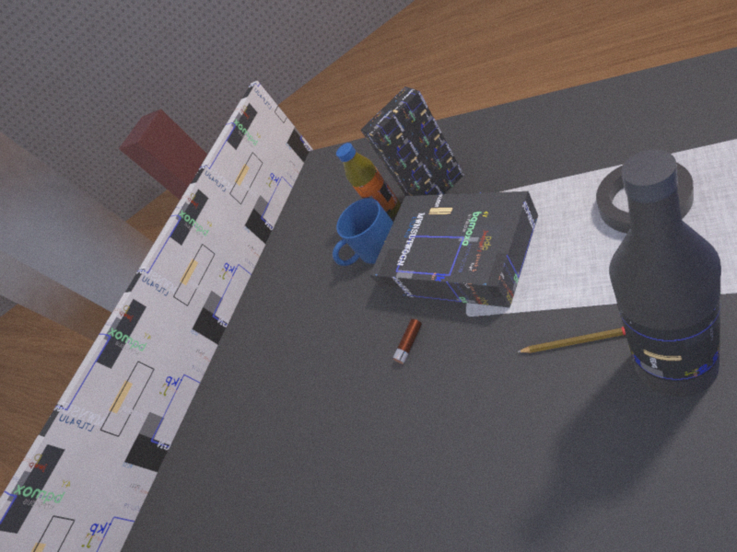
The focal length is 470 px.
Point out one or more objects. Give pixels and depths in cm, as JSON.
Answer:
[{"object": "mug", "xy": [358, 224], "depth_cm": 85.1}, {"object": "pencil", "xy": [574, 340], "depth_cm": 56.3}, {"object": "box", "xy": [458, 247], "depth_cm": 66.9}]

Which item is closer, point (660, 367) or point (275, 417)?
point (660, 367)

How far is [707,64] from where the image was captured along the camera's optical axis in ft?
2.280

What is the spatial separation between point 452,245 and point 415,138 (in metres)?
0.189

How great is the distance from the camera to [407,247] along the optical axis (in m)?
0.722

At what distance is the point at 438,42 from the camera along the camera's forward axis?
8.470 feet

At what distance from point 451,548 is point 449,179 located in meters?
0.556

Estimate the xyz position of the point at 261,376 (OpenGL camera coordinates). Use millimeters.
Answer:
(-184, -173, -813)

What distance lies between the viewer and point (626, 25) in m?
1.893

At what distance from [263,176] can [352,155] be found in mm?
330

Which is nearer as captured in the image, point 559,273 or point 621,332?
point 621,332

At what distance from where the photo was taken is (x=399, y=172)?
758 millimetres

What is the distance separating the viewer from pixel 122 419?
0.768m

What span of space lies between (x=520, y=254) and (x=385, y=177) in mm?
378

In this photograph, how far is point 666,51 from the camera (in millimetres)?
1709

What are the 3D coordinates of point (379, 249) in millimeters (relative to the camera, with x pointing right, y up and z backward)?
(18, 44, -797)

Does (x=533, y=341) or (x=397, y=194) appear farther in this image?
(x=397, y=194)

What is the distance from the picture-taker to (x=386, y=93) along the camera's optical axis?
256.6 centimetres
